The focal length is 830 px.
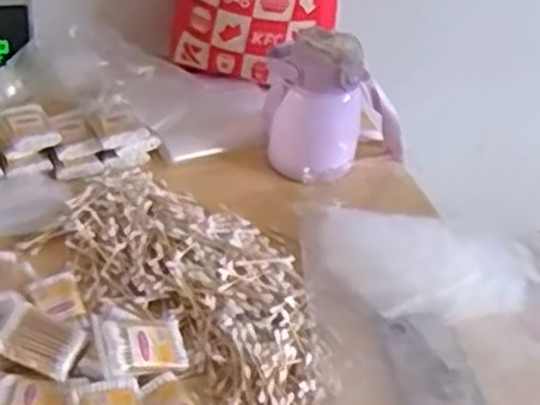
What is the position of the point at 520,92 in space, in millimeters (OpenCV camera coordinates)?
(482, -213, 1645)

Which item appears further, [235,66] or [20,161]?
[235,66]

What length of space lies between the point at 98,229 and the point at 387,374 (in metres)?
0.323

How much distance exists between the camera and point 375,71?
156.4 centimetres

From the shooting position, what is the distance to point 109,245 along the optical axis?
834 mm

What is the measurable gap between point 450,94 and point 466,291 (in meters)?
0.839

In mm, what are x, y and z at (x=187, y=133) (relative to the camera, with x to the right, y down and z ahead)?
(-98, -81, 962)

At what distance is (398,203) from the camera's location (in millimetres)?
988

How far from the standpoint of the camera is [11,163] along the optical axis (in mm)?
923

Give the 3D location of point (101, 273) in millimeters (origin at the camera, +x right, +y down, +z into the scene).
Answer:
(-169, 71, 812)

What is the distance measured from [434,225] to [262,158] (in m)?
0.226

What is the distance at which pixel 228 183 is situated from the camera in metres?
0.972

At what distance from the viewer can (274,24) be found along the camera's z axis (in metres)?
1.046

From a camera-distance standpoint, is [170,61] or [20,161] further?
[170,61]

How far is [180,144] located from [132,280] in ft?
0.720

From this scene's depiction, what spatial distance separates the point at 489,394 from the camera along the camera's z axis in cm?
75.2

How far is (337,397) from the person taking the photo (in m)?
0.743

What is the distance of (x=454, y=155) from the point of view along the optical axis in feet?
5.518

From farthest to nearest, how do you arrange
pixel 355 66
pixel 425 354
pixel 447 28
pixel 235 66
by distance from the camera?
pixel 447 28
pixel 235 66
pixel 355 66
pixel 425 354

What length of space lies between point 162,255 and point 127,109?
21.7 centimetres

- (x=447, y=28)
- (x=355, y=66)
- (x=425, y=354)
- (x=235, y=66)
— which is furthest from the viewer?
(x=447, y=28)

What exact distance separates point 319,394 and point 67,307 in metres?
0.244

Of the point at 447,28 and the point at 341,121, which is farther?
the point at 447,28
